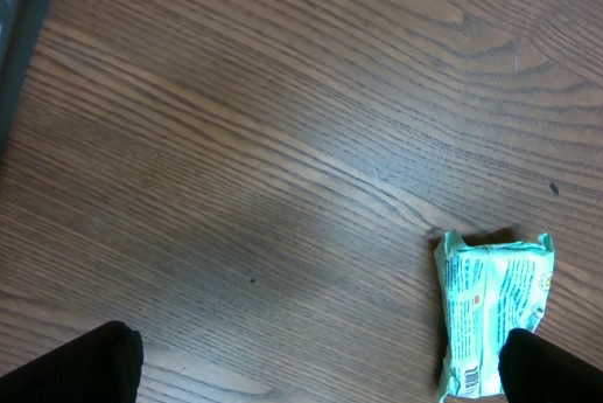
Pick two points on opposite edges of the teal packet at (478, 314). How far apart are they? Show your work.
Real size ~ 6.7 cm
Edges: (444, 316), (543, 313)
Size in the image = sqrt((543 - 444)**2 + (316 - 313)**2) = 99 px
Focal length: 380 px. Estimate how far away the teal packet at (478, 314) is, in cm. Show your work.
Depth = focal length * real size / size in the image = 380 * 6.7 / 99 = 25.7 cm
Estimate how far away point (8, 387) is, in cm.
6.2
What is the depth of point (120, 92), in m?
0.233
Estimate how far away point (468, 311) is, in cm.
24.2
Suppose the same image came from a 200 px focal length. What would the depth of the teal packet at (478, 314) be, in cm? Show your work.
Depth = focal length * real size / size in the image = 200 * 6.7 / 99 = 13.5 cm
